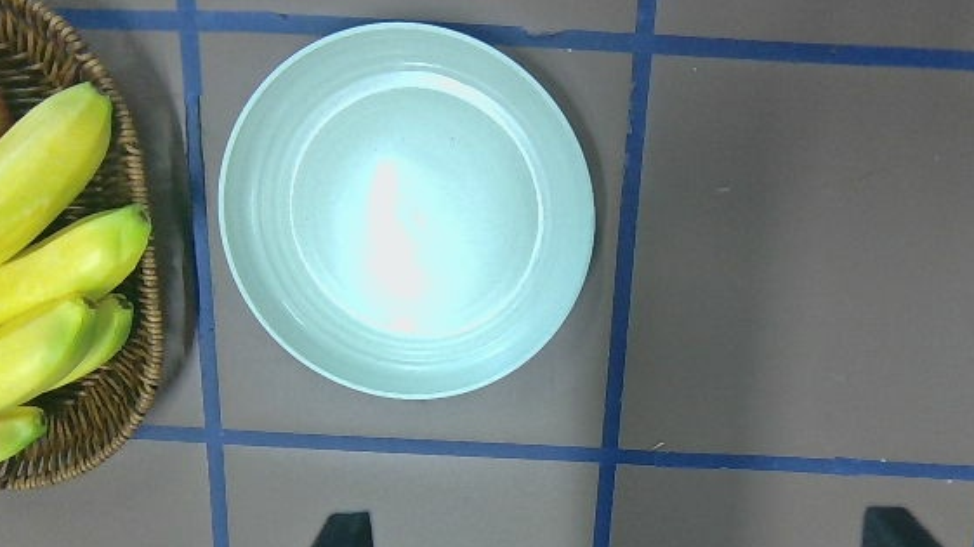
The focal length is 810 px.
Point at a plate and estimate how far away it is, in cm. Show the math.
Pixel: (407, 193)
Edges: (219, 210), (592, 210)
Size in the image = 592 - 219 = 373 px
Actual size ≈ 19.6 cm
Distance from the camera = focal length · actual size / size in the image = 810 · 19.6 / 373 = 42.6 cm
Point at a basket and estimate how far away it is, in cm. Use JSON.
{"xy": [35, 54], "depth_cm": 41.5}
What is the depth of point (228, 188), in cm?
42.4
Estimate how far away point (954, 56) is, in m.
0.426
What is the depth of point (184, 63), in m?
0.429
